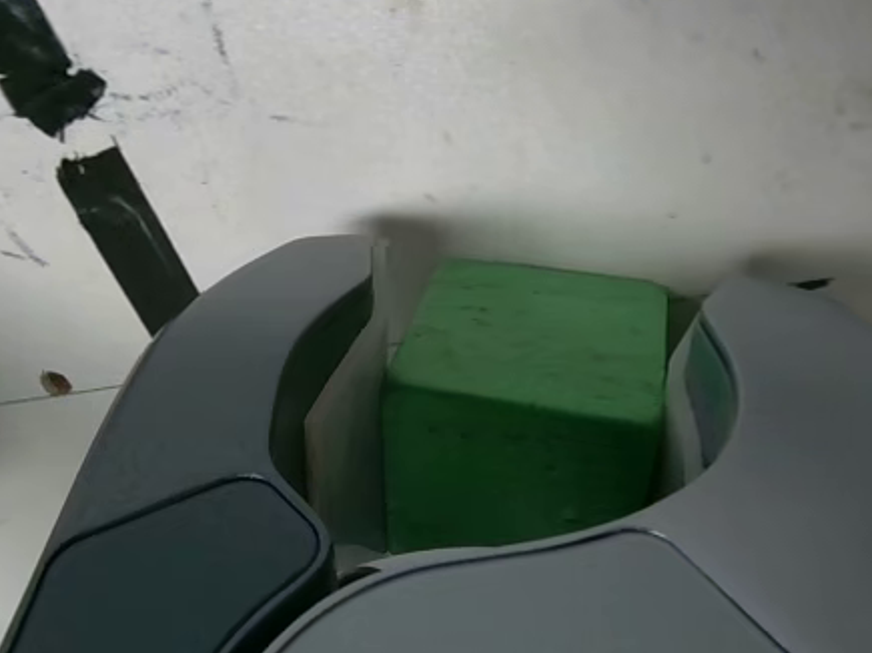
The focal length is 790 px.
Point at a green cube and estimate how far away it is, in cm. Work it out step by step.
Position in the image: (526, 391)
Edges: (383, 404), (664, 413)
Apparent size = √((664 − 383)² + (413 − 404)²) = 281 px
Actual size ≈ 3.8 cm
Depth = focal length × actual size / apparent size = 790 × 3.8 / 281 = 10.7 cm
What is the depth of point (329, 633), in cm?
6.0
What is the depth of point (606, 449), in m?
0.10
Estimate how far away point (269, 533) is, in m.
0.07
